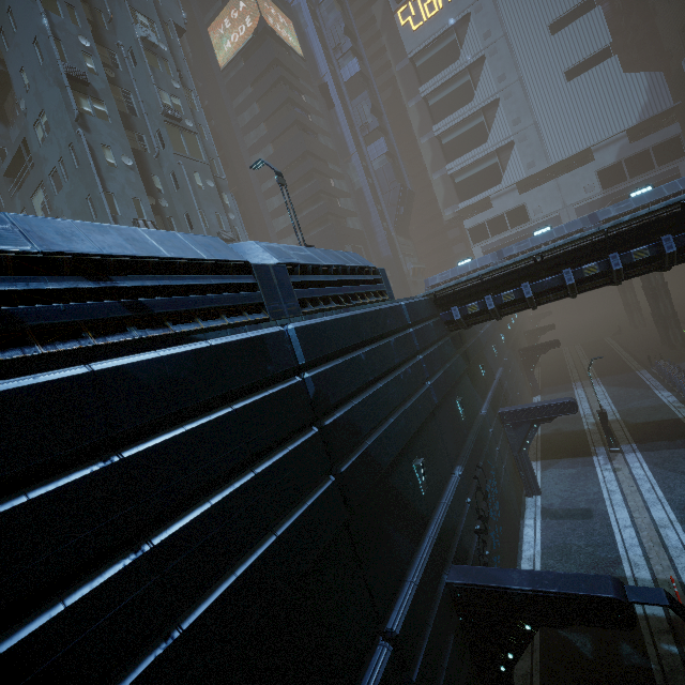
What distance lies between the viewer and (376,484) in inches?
295

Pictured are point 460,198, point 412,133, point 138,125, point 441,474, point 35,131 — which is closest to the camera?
point 441,474

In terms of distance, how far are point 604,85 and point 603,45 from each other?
4.27 m

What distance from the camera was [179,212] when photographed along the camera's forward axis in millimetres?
24109

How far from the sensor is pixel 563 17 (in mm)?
41312

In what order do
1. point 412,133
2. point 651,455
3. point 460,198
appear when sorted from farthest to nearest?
point 412,133 → point 460,198 → point 651,455

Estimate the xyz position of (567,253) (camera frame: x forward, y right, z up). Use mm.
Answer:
(11711, 7704, 3056)

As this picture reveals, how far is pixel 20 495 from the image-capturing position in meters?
2.86

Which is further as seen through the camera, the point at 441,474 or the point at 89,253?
the point at 441,474

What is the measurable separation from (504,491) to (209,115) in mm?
53358

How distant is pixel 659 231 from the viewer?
10.6 metres

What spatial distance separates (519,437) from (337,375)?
15.4m

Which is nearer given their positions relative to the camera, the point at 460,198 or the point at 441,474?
the point at 441,474

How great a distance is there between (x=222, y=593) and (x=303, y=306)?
5408 mm

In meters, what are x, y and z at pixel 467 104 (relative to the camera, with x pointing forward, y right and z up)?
(48.09, 17.51, 33.44)

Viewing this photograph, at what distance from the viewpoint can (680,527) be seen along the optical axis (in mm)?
13625

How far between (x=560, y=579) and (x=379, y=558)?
405 cm

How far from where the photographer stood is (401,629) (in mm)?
6469

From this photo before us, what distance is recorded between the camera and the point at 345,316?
315 inches

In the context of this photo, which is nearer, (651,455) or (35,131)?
(651,455)

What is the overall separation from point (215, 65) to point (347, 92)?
722 inches

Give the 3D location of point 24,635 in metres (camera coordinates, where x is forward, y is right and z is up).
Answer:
(2.63, -2.45, -2.25)

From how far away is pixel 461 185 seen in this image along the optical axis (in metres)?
50.2
